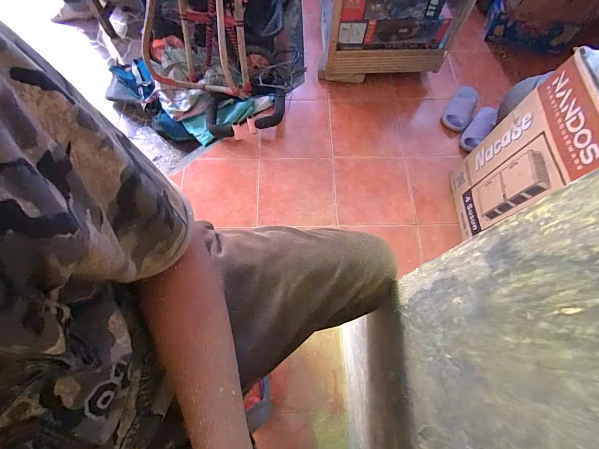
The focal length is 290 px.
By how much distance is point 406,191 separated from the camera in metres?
1.151

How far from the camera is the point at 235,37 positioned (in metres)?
1.194

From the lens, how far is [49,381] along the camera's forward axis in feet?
0.652

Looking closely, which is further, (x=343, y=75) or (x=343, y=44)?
(x=343, y=75)

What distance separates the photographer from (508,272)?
205 mm

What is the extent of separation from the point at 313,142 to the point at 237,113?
0.348m

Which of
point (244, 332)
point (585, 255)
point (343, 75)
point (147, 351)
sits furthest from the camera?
point (343, 75)

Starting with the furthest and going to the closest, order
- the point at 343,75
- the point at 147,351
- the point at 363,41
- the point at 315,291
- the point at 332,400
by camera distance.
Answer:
the point at 343,75 > the point at 363,41 > the point at 332,400 > the point at 315,291 > the point at 147,351

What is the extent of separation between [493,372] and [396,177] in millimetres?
1025

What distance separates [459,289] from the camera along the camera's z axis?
266mm

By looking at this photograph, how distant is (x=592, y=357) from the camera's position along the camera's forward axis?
0.492ft

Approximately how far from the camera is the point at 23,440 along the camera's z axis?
190 mm

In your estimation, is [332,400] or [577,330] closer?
[577,330]

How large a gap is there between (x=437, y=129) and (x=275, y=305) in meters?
1.224

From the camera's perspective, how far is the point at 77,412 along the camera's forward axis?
0.683 feet

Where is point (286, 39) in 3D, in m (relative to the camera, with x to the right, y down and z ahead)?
(-0.063, -0.889, 1.387)

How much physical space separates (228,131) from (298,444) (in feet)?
3.666

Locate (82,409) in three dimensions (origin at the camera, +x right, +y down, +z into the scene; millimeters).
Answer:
(-158, 135, 209)

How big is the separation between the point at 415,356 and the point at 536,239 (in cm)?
24.8

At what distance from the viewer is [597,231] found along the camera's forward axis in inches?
5.73

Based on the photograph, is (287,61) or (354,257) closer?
(354,257)

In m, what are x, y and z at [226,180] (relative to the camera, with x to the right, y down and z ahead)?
(-0.287, -0.173, 1.127)

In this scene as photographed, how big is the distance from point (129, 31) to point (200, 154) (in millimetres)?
1257
